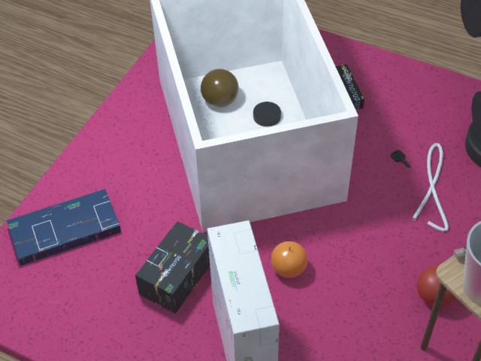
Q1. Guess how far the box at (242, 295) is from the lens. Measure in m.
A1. That's 1.17 m.

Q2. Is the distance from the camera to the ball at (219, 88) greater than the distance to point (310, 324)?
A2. yes

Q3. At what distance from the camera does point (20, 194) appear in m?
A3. Roughly 2.57 m.

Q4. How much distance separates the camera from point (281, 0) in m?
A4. Roughly 1.62 m from the viewpoint.

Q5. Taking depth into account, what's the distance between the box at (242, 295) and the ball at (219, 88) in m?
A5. 0.55 m

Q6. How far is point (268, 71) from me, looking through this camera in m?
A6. It's roughly 1.72 m from the lens.

